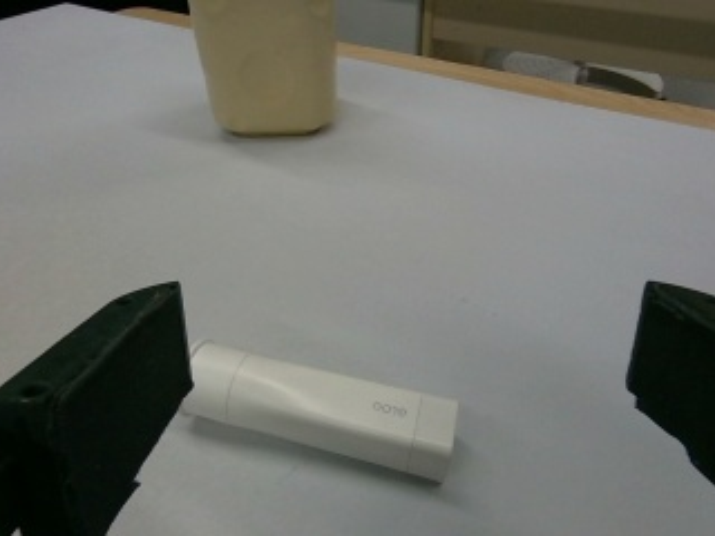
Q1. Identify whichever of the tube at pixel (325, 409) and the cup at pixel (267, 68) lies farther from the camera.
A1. Farther: the cup

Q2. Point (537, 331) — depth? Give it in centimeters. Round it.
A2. Approximately 19 cm.

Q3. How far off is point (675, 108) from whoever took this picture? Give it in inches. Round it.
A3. Close to 15 in.

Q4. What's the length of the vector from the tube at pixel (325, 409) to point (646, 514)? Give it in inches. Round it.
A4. Straight line: 4 in.

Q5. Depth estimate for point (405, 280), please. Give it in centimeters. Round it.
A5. 22 cm from the camera.

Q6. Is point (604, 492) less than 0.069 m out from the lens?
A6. no

